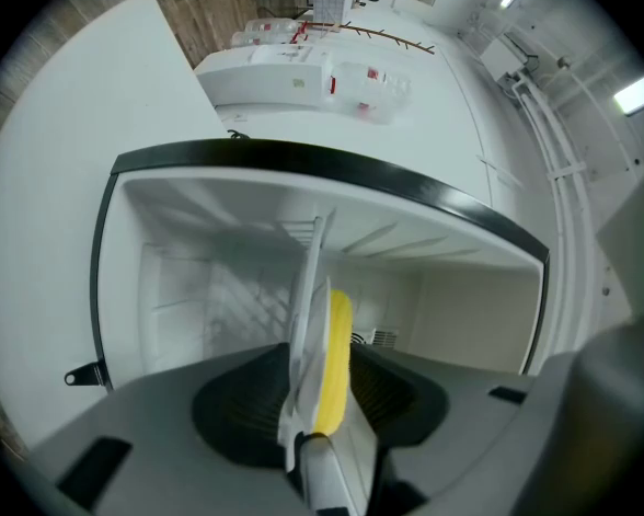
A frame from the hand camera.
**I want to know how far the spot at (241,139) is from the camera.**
It's 3.2 inches away.

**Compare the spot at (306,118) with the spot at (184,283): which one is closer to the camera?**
That's the spot at (184,283).

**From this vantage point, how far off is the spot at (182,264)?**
It's 6.8 inches away.

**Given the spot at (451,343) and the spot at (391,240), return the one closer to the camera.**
The spot at (391,240) is closer.

